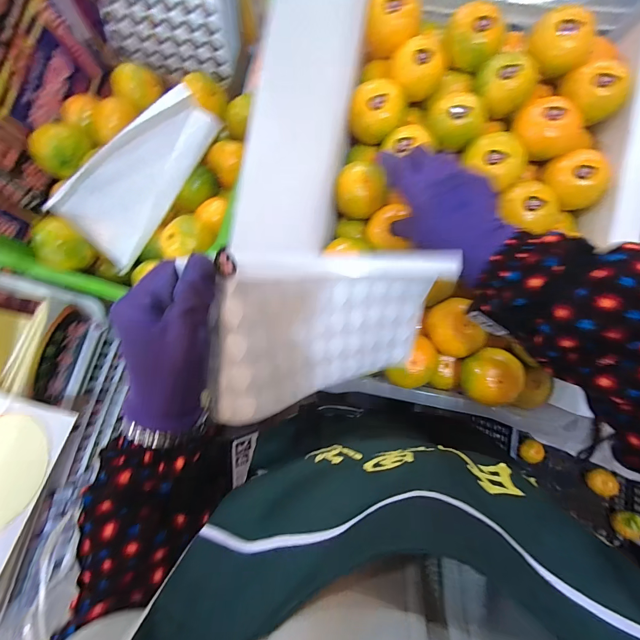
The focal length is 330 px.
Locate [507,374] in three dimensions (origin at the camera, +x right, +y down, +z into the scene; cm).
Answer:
(21.3, 6.2, 37.6)

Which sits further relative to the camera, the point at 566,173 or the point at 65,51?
the point at 65,51

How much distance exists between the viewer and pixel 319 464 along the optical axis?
270mm

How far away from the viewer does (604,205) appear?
1.264 ft

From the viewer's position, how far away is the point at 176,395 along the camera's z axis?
0.24 meters

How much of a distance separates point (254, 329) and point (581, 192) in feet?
1.30

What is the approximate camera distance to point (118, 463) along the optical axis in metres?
0.24

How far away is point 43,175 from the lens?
46.9 cm

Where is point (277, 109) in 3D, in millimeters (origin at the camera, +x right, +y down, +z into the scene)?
(-41, -205, 321)

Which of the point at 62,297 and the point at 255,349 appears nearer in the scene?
the point at 255,349

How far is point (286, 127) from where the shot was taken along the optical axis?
332 millimetres

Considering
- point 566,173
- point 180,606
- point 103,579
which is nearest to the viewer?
point 180,606

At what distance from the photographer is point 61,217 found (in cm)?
41.6

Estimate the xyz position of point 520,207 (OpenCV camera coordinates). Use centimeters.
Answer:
(23.3, -13.1, 38.4)

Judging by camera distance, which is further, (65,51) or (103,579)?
(65,51)

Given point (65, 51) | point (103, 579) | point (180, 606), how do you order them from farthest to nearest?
point (65, 51) > point (103, 579) > point (180, 606)

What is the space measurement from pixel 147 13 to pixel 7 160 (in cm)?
27.5

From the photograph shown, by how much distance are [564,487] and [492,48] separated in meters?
1.10

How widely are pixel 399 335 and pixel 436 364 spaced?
81mm

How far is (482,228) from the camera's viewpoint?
28.2 centimetres

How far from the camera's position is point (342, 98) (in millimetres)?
379

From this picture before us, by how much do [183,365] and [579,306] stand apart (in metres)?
0.28

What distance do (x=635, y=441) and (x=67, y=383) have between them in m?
0.61
